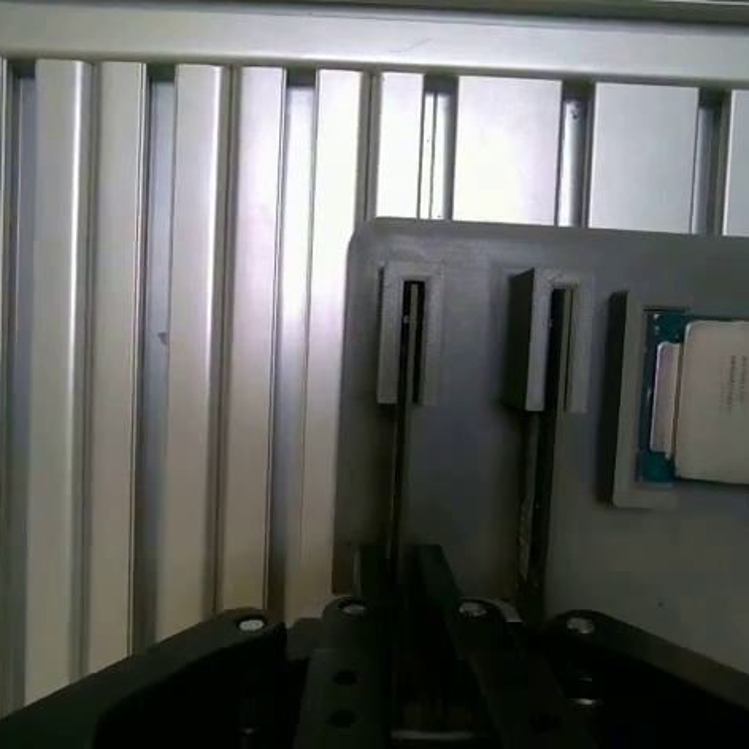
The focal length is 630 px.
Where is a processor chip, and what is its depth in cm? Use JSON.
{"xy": [745, 402], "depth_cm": 16.1}
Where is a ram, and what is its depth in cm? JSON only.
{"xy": [399, 449], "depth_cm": 17.1}
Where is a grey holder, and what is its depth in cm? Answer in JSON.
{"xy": [470, 480], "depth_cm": 17.5}
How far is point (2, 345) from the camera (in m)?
0.183
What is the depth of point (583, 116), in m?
0.182
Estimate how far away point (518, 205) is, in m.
0.180
